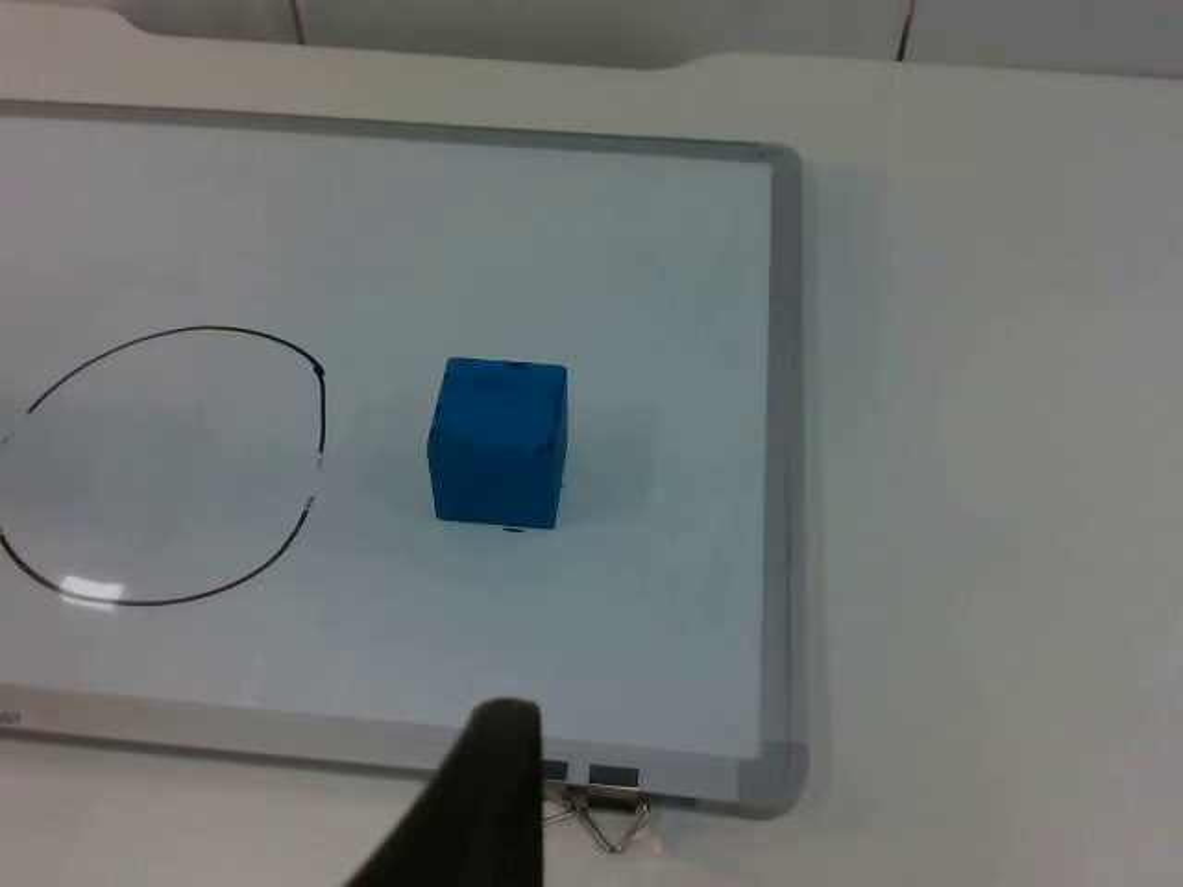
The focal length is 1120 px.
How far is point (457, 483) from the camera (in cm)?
44.5
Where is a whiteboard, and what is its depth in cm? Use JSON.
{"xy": [244, 296], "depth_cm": 55.9}
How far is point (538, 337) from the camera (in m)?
0.54
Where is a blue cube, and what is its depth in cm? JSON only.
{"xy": [500, 425], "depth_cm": 43.2}
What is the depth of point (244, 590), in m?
0.45
